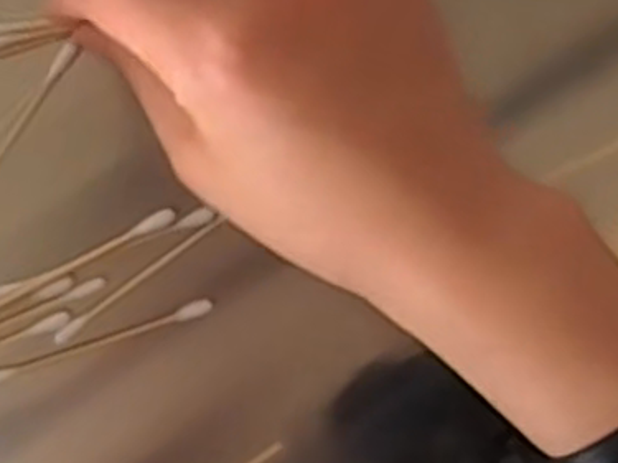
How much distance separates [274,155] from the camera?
247mm

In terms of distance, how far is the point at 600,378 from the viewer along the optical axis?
25.3cm

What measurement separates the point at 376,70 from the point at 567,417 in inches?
3.75

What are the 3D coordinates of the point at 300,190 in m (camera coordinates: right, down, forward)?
(-0.002, -0.010, 0.252)

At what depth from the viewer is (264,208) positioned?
0.852 feet

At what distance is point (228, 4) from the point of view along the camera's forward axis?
0.240 meters

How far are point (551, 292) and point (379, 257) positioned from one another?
0.138 feet

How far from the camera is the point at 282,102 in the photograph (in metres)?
0.240

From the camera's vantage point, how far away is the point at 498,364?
25.8 centimetres

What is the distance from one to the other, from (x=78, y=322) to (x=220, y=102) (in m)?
0.104

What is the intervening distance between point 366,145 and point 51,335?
0.122 meters

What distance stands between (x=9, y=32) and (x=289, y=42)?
0.338 ft

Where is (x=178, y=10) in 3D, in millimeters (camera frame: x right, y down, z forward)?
(-30, -51, 240)

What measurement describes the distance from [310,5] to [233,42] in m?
0.021

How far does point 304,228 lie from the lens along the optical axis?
260mm

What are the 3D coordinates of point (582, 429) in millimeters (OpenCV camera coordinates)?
(66, 48, 257)

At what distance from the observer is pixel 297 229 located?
260mm

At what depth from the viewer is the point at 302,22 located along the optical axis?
0.787 ft
